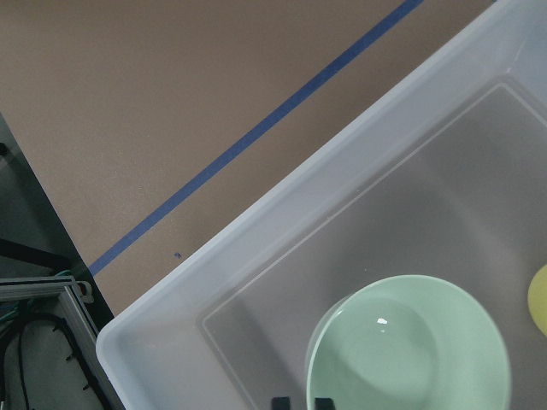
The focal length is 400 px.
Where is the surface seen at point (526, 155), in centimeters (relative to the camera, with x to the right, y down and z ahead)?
(17.3, -3.6, 27.1)

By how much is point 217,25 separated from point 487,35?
22.8 centimetres

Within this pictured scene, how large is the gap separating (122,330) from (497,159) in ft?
0.88

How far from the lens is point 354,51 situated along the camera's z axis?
315 millimetres

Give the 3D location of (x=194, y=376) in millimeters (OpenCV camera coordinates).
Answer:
(-56, 120, 281)

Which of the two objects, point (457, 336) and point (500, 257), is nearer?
point (457, 336)

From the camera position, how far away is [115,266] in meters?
0.35

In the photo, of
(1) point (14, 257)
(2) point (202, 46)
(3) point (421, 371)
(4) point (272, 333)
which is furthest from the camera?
(1) point (14, 257)

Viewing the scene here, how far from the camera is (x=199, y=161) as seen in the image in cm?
34.0

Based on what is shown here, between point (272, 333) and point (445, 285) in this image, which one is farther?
point (272, 333)

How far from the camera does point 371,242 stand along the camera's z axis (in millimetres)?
291

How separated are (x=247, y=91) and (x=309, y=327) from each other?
0.20m

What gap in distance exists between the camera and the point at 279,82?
1.080ft

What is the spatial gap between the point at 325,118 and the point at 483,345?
0.19 meters

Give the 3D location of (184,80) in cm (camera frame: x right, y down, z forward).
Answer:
(-8.0, -11.3, 35.5)

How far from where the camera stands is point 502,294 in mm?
264

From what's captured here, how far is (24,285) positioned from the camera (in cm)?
108.7

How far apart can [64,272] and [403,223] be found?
4.167ft

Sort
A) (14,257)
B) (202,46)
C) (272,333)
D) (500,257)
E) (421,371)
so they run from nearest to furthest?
(421,371) → (500,257) → (272,333) → (202,46) → (14,257)

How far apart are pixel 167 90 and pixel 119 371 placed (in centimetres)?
24.0

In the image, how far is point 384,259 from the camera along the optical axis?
0.942 feet

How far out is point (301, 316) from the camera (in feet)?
0.98
